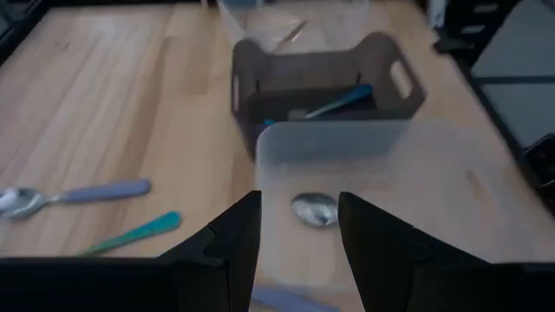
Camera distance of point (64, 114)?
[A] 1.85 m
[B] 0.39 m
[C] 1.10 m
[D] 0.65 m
B
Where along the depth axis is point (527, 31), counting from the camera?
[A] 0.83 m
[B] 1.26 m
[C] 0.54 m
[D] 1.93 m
D
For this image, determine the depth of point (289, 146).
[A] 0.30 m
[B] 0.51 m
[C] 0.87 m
A
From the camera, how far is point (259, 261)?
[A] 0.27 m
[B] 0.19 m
A
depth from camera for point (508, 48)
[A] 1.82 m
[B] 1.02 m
A
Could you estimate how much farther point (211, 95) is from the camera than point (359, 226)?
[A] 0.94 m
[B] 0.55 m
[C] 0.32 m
C
